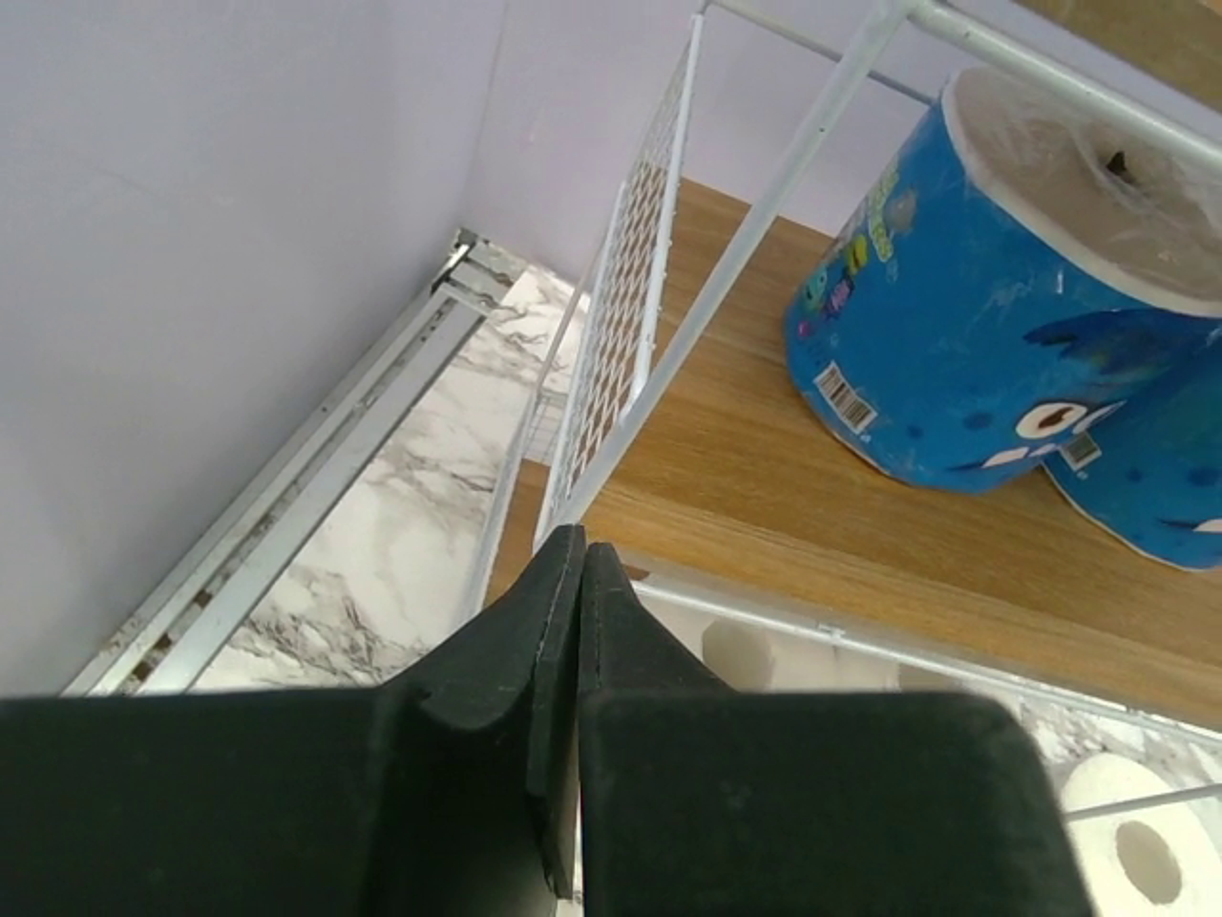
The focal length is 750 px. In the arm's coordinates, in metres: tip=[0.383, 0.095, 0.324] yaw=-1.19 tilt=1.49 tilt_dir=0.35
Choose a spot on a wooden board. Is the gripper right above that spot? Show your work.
Wooden board: at (732, 488)
Going straight down, the gripper lands at: (517, 658)
Error right in the picture ≈ 0.066 m
Error up in the picture ≈ 0.064 m
Picture right, in the arm's axes = (cos(yaw), sin(yaw)) = (cos(-1.19), sin(-1.19)) = (0.372, -0.928)
Picture up, in the arm's axes = (-sin(yaw), cos(yaw)) = (0.928, 0.372)
Move = error right × picture right + error up × picture up = 0.066 × (0.372, -0.928) + 0.064 × (0.928, 0.372) = (0.084, -0.037) m
Goal = tip + move = (0.383, 0.095) + (0.084, -0.037) = (0.467, 0.058) m
Length of the move = √(0.084² + (-0.037)²) = 0.092 m
Lined up (within 0.02 m)? 0.092 ≥ 0.02, so no
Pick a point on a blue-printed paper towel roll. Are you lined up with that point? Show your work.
Blue-printed paper towel roll: at (1024, 272)
Going straight down, the gripper lands at: (517, 658)
Error right in the picture ≈ 0.109 m
Error up in the picture ≈ 0.088 m
Picture right, in the arm's axes = (cos(yaw), sin(yaw)) = (cos(-1.19), sin(-1.19)) = (0.372, -0.928)
Picture up, in the arm's axes = (-sin(yaw), cos(yaw)) = (0.928, 0.372)
Move = error right × picture right + error up × picture up = 0.109 × (0.372, -0.928) + 0.088 × (0.928, 0.372) = (0.122, -0.068) m
Goal = tip + move = (0.383, 0.095) + (0.122, -0.068) = (0.505, 0.027) m
Length of the move = √(0.122² + (-0.068)²) = 0.140 m
Lined up (within 0.02 m)? 0.140 ≥ 0.02, so no
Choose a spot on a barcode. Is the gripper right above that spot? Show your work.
Barcode: at (837, 392)
Going straight down, the gripper lands at: (517, 658)
Error right in the picture ≈ 0.100 m
Error up in the picture ≈ 0.100 m
Picture right, in the arm's axes = (cos(yaw), sin(yaw)) = (cos(-1.19), sin(-1.19)) = (0.372, -0.928)
Picture up, in the arm's axes = (-sin(yaw), cos(yaw)) = (0.928, 0.372)
Move = error right × picture right + error up × picture up = 0.100 × (0.372, -0.928) + 0.100 × (0.928, 0.372) = (0.130, -0.056) m
Goal = tip + move = (0.383, 0.095) + (0.130, -0.056) = (0.513, 0.039) m
Length of the move = √(0.130² + (-0.056)²) = 0.142 m
Lined up (within 0.02 m)? 0.142 ≥ 0.02, so no
